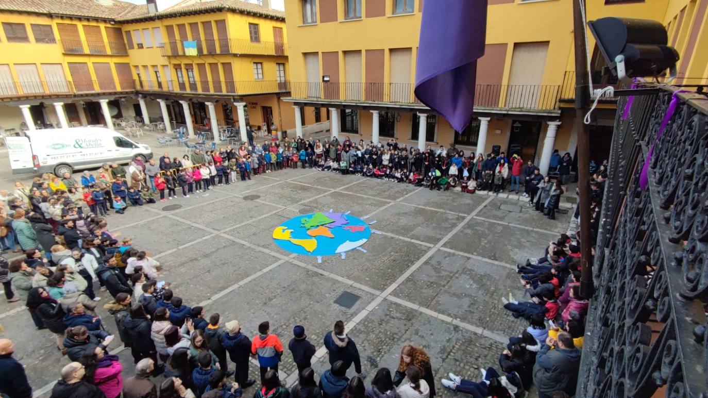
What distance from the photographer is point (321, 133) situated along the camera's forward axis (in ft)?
111

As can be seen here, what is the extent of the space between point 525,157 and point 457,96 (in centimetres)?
1638

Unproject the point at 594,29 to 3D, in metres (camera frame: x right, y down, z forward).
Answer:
(2.25, -1.58, 3.17)

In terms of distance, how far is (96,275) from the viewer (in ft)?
25.7

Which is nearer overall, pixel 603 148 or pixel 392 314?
pixel 392 314

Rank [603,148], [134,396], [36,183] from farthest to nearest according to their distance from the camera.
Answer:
[603,148] > [36,183] > [134,396]

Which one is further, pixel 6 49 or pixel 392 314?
pixel 6 49

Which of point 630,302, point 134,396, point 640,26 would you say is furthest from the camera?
point 134,396

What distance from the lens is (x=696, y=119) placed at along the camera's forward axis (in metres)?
2.10

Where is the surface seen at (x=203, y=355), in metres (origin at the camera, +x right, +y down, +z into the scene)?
(-2.20, 2.29, 4.93)

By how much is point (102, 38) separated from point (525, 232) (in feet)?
133

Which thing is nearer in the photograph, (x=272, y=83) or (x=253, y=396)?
(x=253, y=396)

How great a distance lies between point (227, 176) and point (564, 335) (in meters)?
16.6

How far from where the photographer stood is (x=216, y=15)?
2666 cm

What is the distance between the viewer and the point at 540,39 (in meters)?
15.2

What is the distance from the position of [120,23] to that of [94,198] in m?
29.2

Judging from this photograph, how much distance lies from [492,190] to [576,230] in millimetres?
5784

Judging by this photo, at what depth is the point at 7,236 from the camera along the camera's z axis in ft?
36.7

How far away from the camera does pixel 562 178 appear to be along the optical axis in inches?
624

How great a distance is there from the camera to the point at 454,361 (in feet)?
21.3

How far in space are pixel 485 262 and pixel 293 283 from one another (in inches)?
218

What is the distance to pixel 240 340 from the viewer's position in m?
5.52

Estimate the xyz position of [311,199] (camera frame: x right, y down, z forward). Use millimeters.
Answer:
(-1925, 35, 15336)
